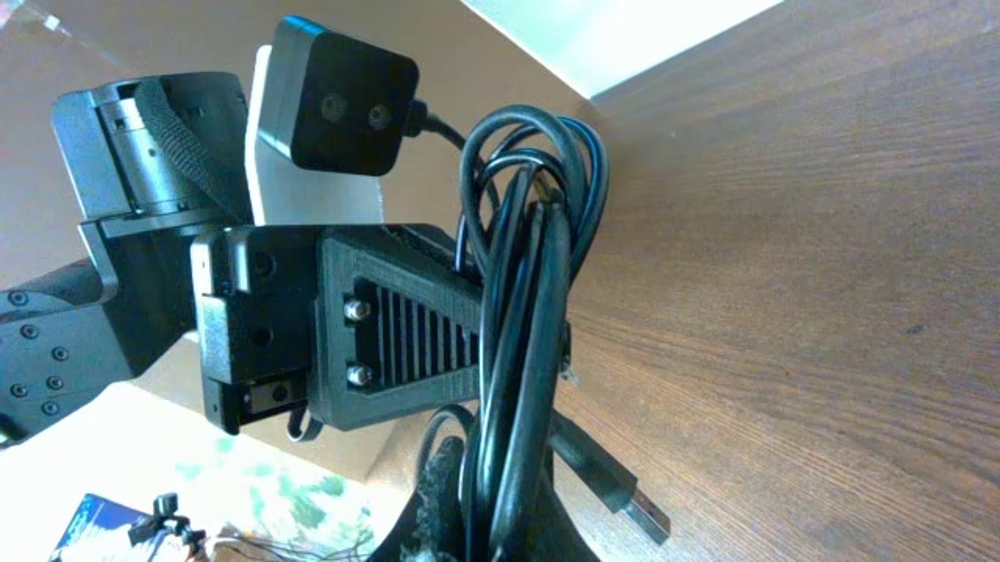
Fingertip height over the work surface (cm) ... 22.2
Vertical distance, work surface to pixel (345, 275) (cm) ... 25.8
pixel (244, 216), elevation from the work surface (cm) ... 30.3
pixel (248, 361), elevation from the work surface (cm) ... 27.0
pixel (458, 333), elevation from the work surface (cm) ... 22.4
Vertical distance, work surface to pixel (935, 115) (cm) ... 0.0
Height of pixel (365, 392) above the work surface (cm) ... 23.5
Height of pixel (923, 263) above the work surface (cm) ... 0.0
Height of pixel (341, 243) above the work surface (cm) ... 26.4
